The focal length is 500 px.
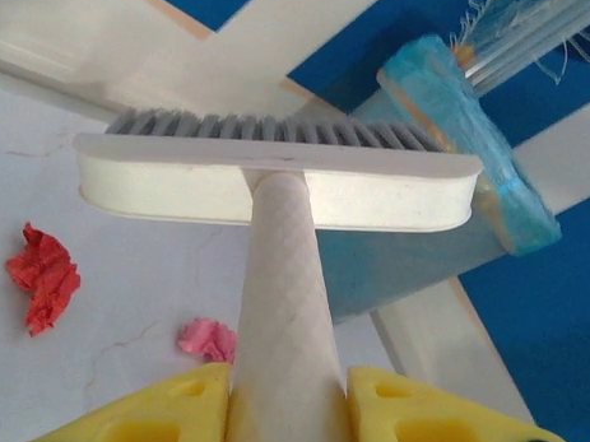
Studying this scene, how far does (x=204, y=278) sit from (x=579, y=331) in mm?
494

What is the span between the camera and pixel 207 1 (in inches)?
18.16

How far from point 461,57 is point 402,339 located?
43.0cm

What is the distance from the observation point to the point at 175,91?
1.811ft

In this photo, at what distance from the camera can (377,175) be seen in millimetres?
176

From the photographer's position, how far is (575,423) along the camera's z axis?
0.647m

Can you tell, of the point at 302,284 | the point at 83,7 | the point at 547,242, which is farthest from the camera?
the point at 547,242

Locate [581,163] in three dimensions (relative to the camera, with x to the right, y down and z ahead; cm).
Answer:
(38.6, -7.7, 67.6)

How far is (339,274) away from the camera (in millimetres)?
563

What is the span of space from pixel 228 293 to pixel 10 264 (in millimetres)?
223

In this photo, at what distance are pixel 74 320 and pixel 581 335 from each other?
2.007 feet

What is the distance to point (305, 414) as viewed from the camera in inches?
3.11

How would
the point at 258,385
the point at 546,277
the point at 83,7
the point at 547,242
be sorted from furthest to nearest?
the point at 546,277 → the point at 547,242 → the point at 83,7 → the point at 258,385

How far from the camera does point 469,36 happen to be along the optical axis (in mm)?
682

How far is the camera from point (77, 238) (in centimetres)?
39.2

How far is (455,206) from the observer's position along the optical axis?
0.186 meters

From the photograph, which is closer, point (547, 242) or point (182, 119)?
point (182, 119)

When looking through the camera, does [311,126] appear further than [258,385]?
Yes

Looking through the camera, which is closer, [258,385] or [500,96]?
[258,385]

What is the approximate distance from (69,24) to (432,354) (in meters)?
0.637

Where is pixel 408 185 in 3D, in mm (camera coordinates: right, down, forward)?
(40, -13, 178)

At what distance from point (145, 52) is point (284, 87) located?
190 millimetres

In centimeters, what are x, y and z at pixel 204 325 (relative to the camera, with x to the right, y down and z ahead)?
(-7.6, 8.8, 42.4)
